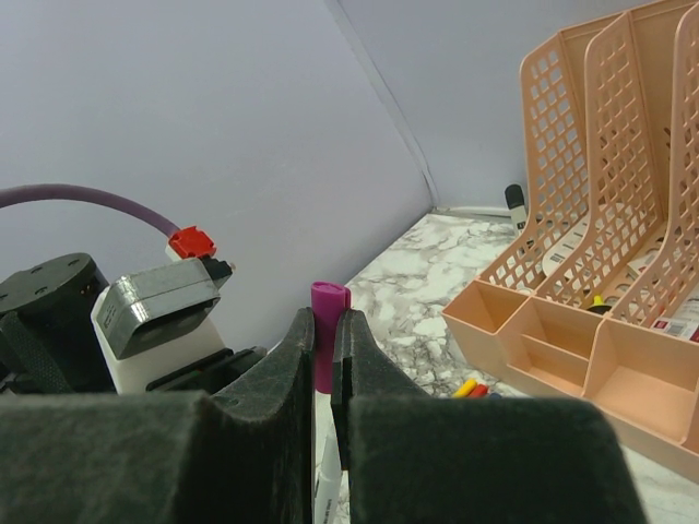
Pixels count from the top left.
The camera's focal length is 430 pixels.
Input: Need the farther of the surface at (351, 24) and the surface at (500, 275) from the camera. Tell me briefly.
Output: It's the surface at (351, 24).
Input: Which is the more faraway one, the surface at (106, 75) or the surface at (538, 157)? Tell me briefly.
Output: The surface at (106, 75) is the farther one.
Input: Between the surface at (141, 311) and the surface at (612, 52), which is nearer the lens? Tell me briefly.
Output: That would be the surface at (141, 311).
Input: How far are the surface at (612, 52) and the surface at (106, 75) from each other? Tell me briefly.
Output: Straight line: 656 millimeters.
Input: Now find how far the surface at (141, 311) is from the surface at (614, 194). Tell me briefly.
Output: Close to 516 millimeters.
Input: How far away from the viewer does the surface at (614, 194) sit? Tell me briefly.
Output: Depth: 495 millimeters.
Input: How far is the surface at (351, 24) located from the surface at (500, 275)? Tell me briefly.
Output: That's roughly 544 millimeters.
